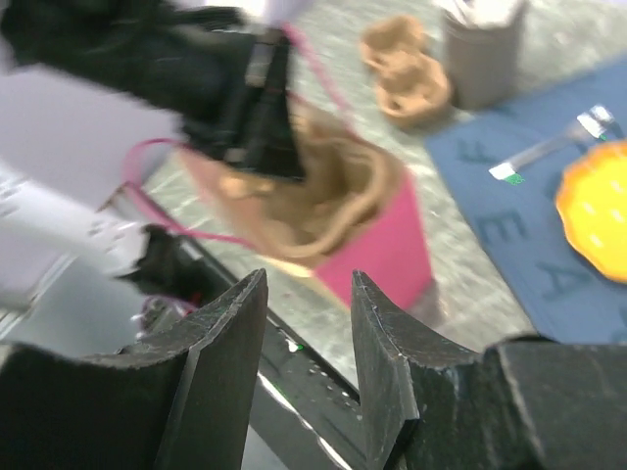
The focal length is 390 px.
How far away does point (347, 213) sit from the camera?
0.27m

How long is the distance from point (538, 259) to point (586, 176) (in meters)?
0.13

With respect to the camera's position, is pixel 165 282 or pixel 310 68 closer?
pixel 165 282

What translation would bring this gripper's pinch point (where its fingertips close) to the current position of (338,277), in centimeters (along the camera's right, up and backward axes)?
(1.9, -1.7, -15.8)

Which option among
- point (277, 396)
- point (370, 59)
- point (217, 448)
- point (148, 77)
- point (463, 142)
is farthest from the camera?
point (370, 59)

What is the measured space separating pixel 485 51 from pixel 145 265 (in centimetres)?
52.1

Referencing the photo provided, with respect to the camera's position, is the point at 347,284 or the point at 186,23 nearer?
the point at 186,23

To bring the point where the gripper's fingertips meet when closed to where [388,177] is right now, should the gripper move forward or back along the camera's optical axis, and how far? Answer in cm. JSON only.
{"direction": "forward", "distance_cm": 13.1}

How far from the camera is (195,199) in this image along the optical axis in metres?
0.71

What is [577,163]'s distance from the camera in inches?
20.09

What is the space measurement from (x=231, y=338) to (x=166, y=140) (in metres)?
0.80

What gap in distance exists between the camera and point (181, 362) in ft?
0.21

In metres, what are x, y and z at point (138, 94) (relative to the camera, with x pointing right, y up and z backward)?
(-0.108, 0.082, -0.226)

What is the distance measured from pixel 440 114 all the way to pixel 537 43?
0.19m

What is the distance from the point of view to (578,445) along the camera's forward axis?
1.15 inches

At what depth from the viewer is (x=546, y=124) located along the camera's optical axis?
0.54 m

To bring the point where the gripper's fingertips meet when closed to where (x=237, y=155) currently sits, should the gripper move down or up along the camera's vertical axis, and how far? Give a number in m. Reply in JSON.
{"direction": "up", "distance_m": 0.070}

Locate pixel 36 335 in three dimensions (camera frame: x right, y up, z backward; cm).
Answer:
(-51.8, -18.6, -69.3)

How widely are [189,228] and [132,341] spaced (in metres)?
0.21

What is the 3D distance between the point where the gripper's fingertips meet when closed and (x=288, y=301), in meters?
0.43

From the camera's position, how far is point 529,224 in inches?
19.68

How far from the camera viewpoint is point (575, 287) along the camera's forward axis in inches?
17.90

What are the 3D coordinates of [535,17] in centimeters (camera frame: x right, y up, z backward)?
(35.5, 35.8, -63.1)

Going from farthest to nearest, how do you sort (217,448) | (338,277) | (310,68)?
(310,68) → (338,277) → (217,448)

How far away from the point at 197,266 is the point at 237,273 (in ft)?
0.23

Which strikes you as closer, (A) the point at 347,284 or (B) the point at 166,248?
(A) the point at 347,284

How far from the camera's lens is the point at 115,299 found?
26.28 inches
